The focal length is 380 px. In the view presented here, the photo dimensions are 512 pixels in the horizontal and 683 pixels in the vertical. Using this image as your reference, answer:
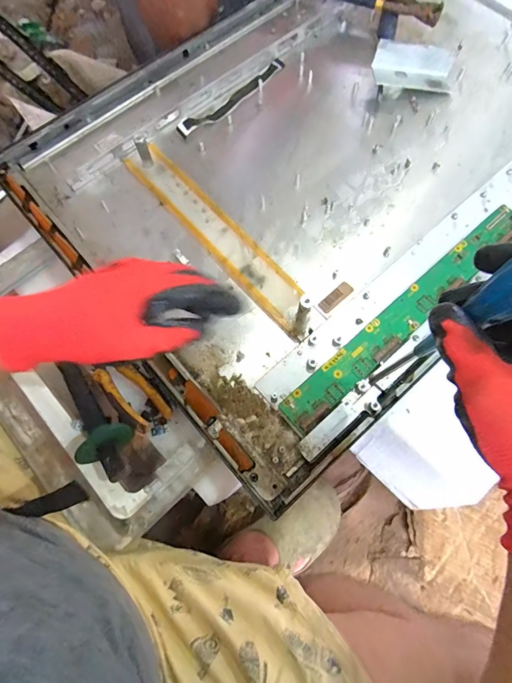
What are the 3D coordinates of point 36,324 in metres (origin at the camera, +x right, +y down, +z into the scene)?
(-0.158, -0.012, 0.273)

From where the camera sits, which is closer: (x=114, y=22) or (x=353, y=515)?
(x=353, y=515)

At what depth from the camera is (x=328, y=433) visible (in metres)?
0.411

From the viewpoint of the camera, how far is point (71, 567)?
0.292 meters

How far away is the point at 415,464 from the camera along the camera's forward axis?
1.554 feet

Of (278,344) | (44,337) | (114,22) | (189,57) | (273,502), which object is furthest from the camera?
(114,22)

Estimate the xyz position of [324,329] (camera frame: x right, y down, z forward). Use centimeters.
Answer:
(8.2, -1.5, 45.9)

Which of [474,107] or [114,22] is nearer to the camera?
[474,107]

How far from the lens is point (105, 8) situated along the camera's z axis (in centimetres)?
115.1

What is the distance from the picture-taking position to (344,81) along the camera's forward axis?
1.972 feet

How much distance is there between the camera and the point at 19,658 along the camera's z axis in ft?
0.740

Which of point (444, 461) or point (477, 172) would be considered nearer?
point (444, 461)

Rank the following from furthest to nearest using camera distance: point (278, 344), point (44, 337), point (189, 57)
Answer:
point (189, 57) > point (278, 344) > point (44, 337)

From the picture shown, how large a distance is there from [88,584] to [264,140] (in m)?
0.571

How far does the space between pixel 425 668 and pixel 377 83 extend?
69.4 centimetres

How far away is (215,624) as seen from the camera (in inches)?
12.79

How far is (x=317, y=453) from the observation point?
1.328 feet

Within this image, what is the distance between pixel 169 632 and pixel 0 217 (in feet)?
3.068

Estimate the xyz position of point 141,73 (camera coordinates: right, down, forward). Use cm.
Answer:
(-17.6, -41.0, 58.2)

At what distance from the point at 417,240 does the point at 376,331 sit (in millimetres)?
151

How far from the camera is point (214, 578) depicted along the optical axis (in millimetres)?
377

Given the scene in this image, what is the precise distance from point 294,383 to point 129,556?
260 mm

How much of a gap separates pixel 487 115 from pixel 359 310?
1.254 ft
